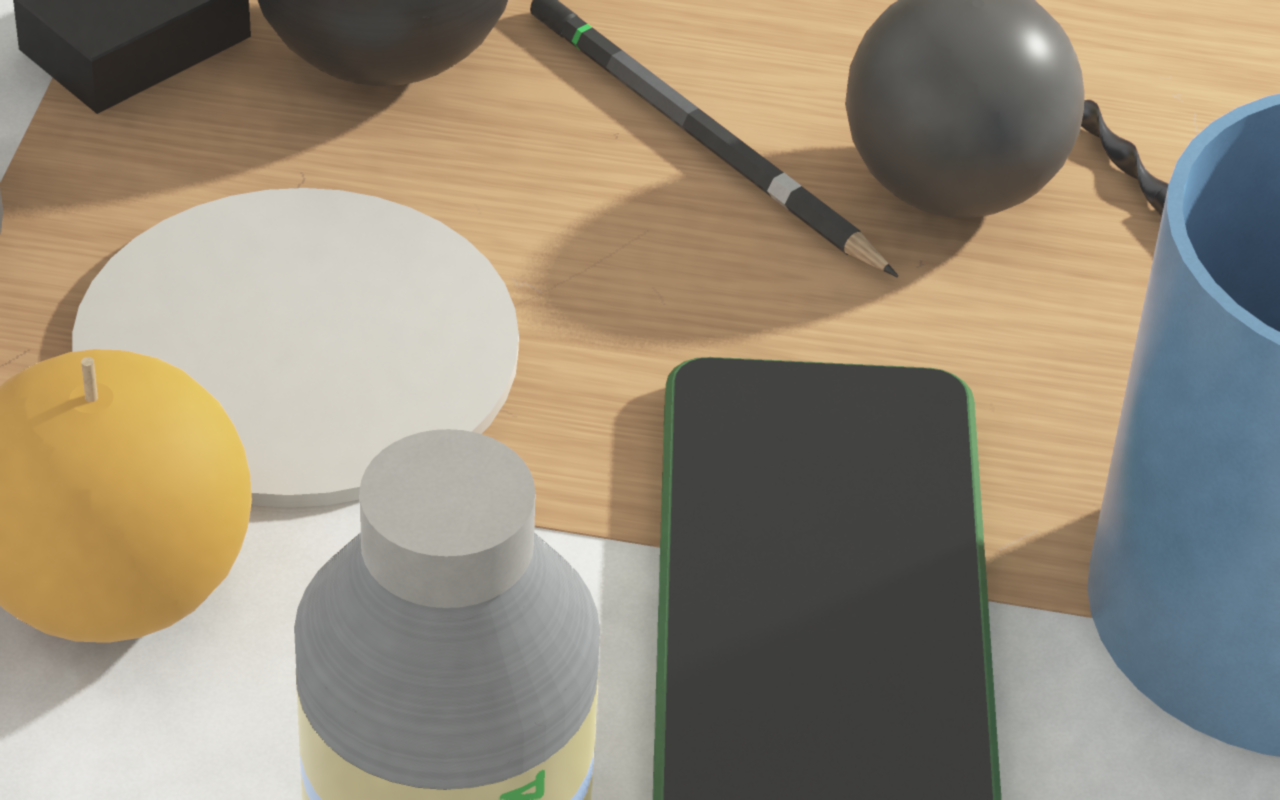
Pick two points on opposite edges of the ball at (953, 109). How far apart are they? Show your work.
Real size ≈ 5.5 cm
Opposite edges: (846, 109), (1083, 109)
Size in pixels = 1083 − 846 = 237 px
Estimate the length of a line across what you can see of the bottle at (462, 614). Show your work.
Real size ≈ 5.3 cm
Opposite edges: (296, 614), (597, 614)
Size in pixels = 597 − 296 = 301 px
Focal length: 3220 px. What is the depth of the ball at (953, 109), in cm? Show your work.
Distance from the camera = focal length × real size / size in pixels = 3220 × 5.5 / 237 = 74.7 cm
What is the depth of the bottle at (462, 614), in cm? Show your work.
Distance from the camera = focal length × real size / size in pixels = 3220 × 5.3 / 301 = 56.7 cm
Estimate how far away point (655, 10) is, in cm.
83.3
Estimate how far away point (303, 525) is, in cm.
70.0
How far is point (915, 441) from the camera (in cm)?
71.4
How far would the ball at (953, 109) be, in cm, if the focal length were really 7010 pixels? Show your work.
Distance from the camera = focal length × real size / size in pixels = 7010 × 5.5 / 237 = 162.7 cm
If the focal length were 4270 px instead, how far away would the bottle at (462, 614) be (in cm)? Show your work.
Distance from the camera = focal length × real size / size in pixels = 4270 × 5.3 / 301 = 75.2 cm
